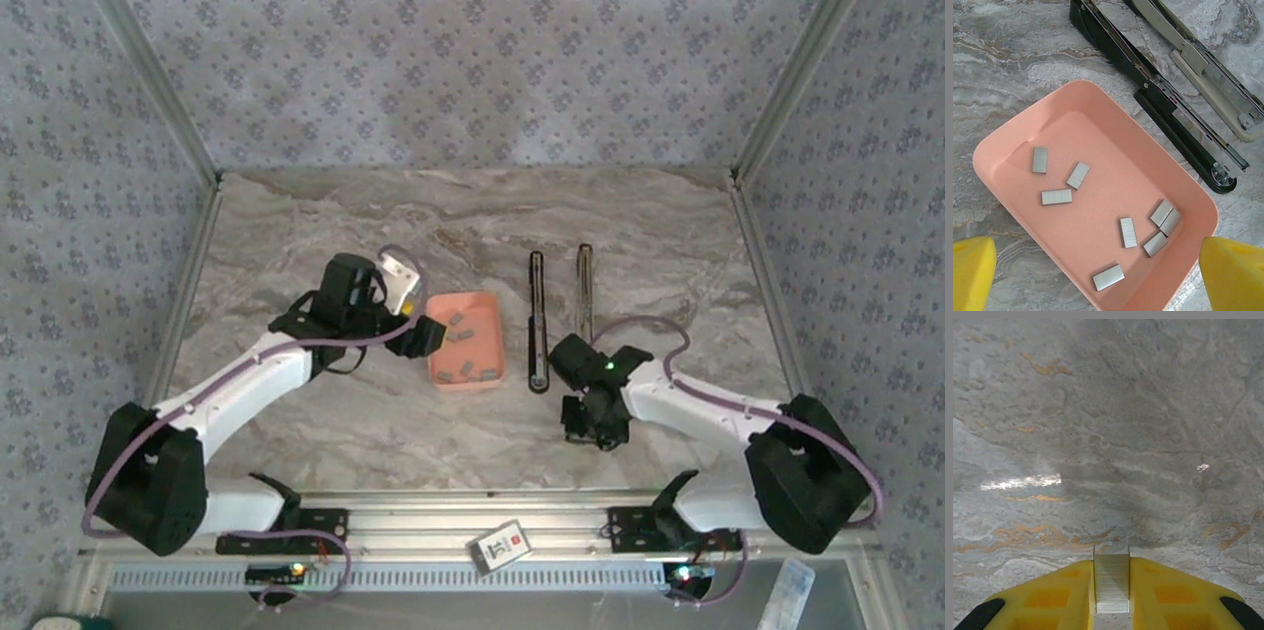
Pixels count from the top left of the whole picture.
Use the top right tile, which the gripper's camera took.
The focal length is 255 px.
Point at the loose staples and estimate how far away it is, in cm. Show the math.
Position in the image: (1056, 195)
Endpoints: (1042, 198), (1071, 195)
Span in pixels = √((1071 − 1042)² + (198 − 195)²) = 29 px
Real span ≈ 2.6 cm
Depth = focal length × real span / span in pixels = 255 × 2.6 / 29 = 22.9 cm
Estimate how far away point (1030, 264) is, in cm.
20.7
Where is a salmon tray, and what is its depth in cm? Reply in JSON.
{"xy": [1006, 162], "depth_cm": 23.1}
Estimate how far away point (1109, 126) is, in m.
0.256
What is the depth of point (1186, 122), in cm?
27.2
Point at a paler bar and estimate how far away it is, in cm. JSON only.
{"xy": [1200, 62], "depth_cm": 31.4}
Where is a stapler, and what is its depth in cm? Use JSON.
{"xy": [1169, 117], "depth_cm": 28.3}
